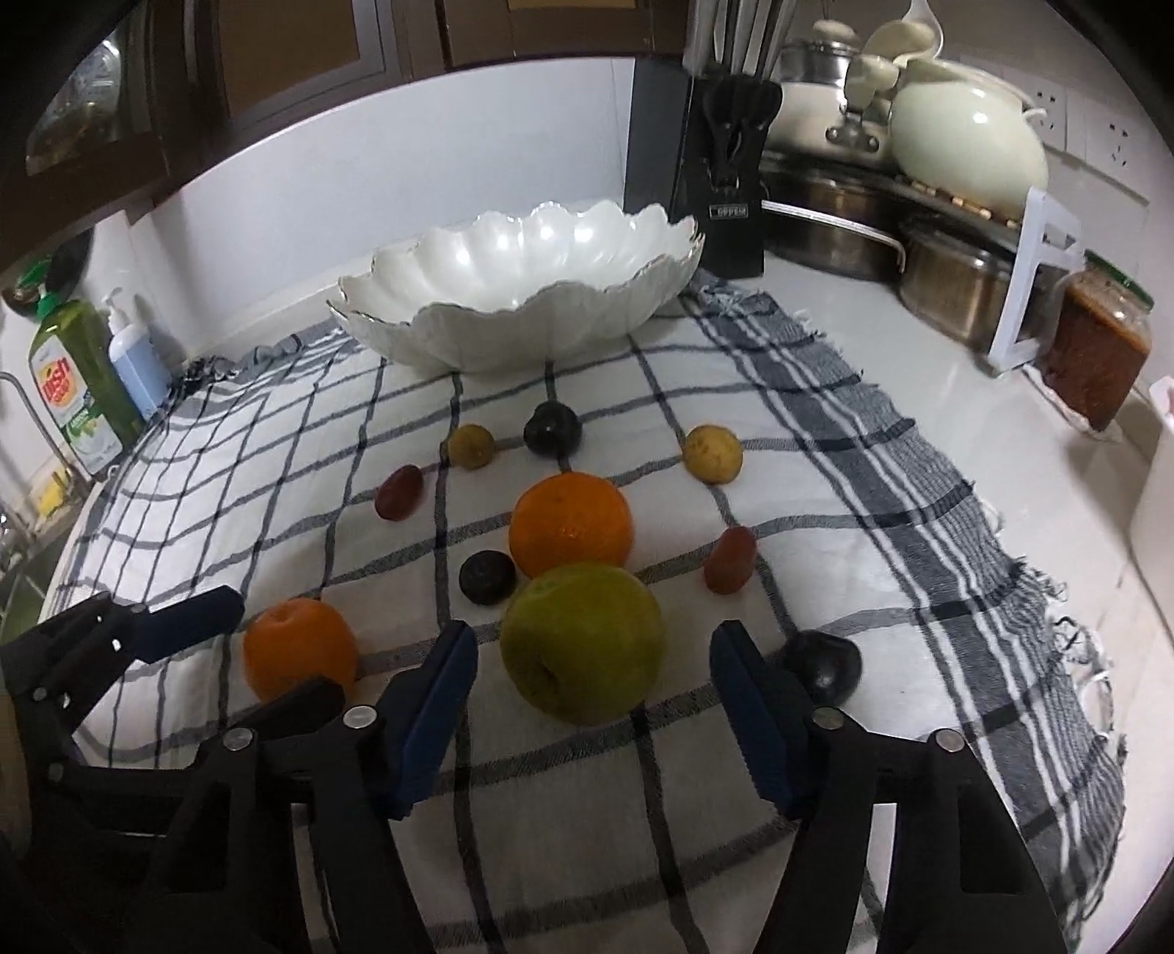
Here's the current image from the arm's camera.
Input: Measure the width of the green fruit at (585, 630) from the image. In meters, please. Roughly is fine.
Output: 0.04 meters
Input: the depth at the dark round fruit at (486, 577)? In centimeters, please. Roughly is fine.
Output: 16 centimeters
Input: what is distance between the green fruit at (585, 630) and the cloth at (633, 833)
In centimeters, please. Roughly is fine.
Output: 7 centimeters
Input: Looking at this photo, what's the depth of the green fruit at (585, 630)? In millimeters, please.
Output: 112 millimeters
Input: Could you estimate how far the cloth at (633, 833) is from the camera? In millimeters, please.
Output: 108 millimeters
